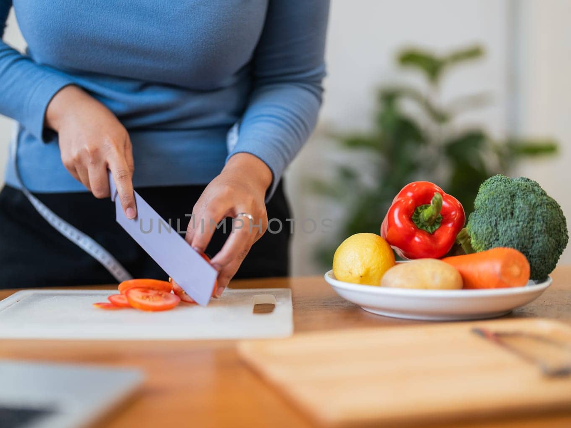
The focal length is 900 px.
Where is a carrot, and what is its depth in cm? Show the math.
Pixel: (492, 268)
Edges: (442, 259), (529, 269)
Size in pixels = √((529 - 442)² + (269 - 259)²) = 88 px
Real size ≈ 9.0 cm
Depth = focal length × real size / size in pixels = 900 × 9.0 / 88 = 92.0 cm
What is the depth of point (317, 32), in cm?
125.2
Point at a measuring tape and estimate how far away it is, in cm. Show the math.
Pixel: (67, 226)
Edges: (10, 151), (119, 280)
Size in pixels = √((119 - 10)² + (280 - 151)²) = 169 px
Real size ≈ 22.5 cm
Depth = focal length × real size / size in pixels = 900 × 22.5 / 169 = 119.8 cm
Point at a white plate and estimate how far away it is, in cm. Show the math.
Pixel: (436, 300)
Edges: (335, 292), (535, 298)
Size in pixels = √((535 - 335)² + (298 - 292)²) = 200 px
Real size ≈ 20.4 cm
Depth = focal length × real size / size in pixels = 900 × 20.4 / 200 = 91.8 cm
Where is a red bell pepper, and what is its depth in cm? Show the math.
Pixel: (422, 221)
Edges: (387, 240), (459, 202)
Size in pixels = √((459 - 387)² + (240 - 202)²) = 81 px
Real size ≈ 9.5 cm
Depth = focal length × real size / size in pixels = 900 × 9.5 / 81 = 105.6 cm
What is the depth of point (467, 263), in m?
0.95
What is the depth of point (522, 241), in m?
0.97
